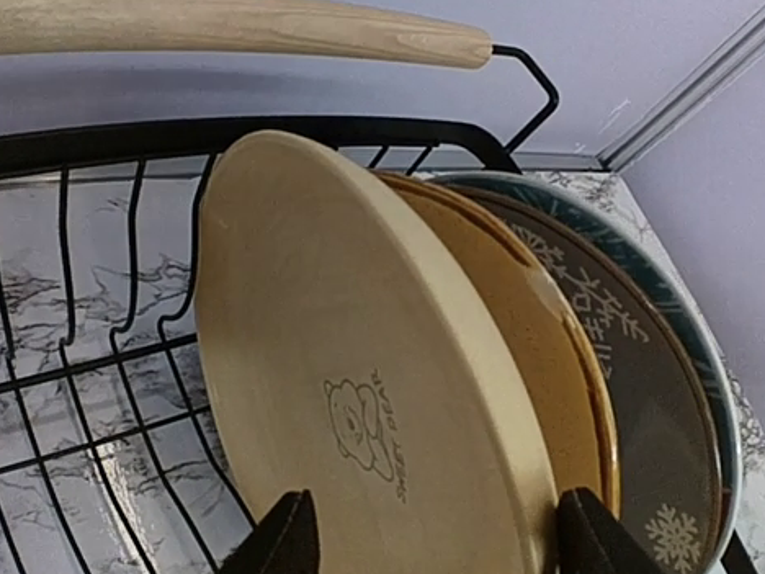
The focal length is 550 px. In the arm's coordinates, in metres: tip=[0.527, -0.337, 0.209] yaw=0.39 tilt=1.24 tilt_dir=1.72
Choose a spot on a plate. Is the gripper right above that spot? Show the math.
Plate: pixel (546, 340)
Where the gripper would land: (437, 517)
Error right in the picture: about 0.026 m
Error up in the picture: about 0.043 m
Picture right, in the arm's axes = (cos(yaw), sin(yaw)) = (cos(0.39), sin(0.39)) = (0.925, 0.380)
Picture up, in the arm's axes = (-sin(yaw), cos(yaw)) = (-0.380, 0.925)
Move = error right * picture right + error up * picture up = 0.026 * (0.925, 0.380) + 0.043 * (-0.380, 0.925) = (0.008, 0.050) m
New position = tip + move = (0.527, -0.337) + (0.008, 0.050) = (0.535, -0.287) m
Length of the move = sqrt(0.008^2 + 0.050^2) = 0.051 m
Lined up (within 0.02 m)? 0.051 >= 0.02, so no
